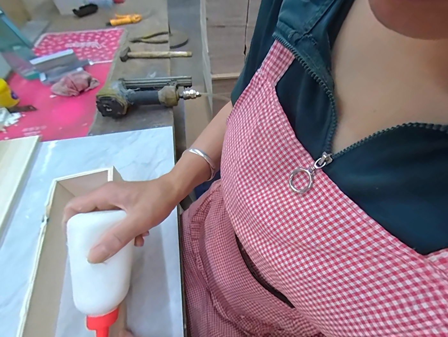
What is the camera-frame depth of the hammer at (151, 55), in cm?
73.9
